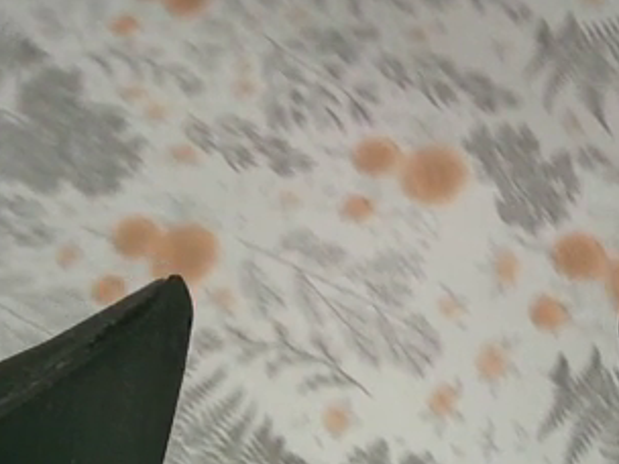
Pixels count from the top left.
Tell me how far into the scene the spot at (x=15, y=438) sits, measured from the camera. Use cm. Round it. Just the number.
9
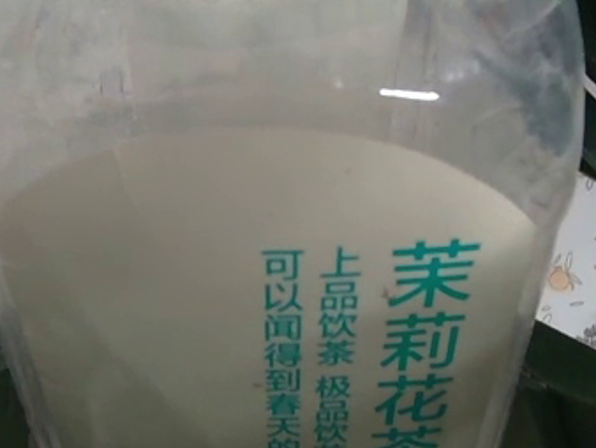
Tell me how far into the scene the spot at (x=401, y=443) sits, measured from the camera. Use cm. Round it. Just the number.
7
